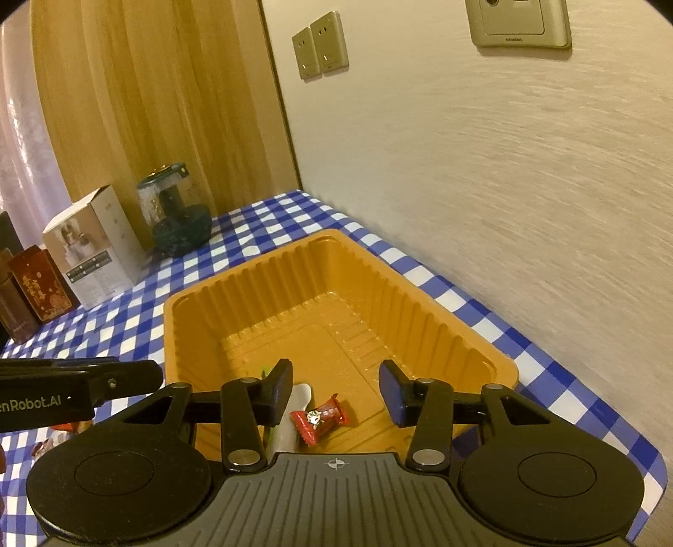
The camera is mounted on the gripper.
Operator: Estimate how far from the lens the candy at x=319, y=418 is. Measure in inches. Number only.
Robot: 8.7
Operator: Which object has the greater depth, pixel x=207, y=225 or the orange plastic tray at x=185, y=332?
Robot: pixel x=207, y=225
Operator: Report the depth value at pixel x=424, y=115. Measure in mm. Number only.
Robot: 273
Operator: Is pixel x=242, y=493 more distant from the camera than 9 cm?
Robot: No.
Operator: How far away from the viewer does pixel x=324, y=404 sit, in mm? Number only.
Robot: 233
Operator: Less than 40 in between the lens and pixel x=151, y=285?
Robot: Yes.
